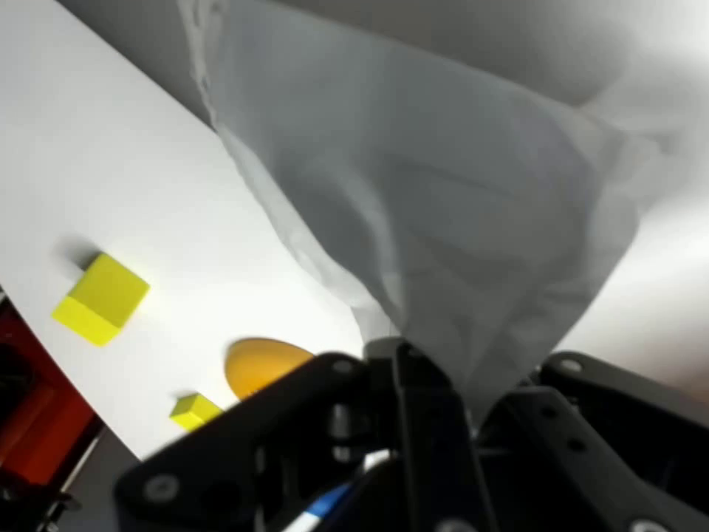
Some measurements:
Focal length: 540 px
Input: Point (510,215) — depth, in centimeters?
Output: 12.8 centimeters
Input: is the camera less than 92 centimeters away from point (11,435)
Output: yes
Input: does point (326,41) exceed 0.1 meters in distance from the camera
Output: yes
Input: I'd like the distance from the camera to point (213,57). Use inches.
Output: 6.3 inches
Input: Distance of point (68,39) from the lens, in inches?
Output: 6.9 inches
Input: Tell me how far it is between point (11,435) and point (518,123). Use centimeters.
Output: 52.9 centimeters
